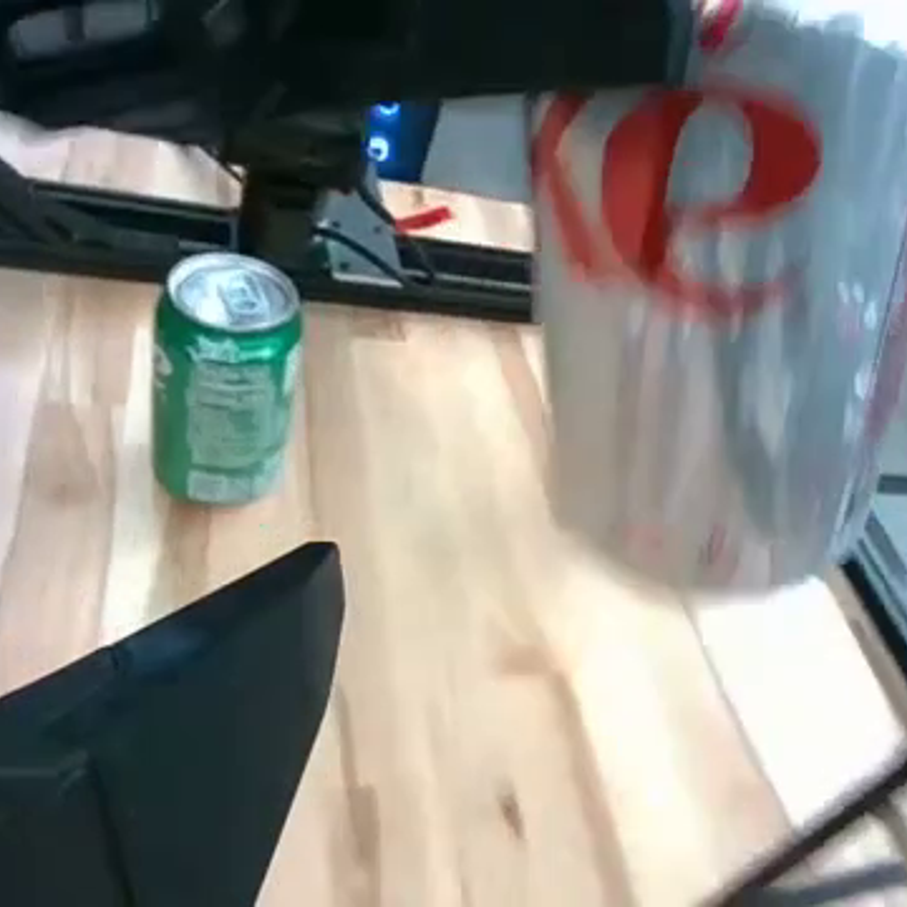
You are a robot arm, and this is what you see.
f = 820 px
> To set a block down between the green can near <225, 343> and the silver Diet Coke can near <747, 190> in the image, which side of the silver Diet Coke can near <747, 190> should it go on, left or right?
left
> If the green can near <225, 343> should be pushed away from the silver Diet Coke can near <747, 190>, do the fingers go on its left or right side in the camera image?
right
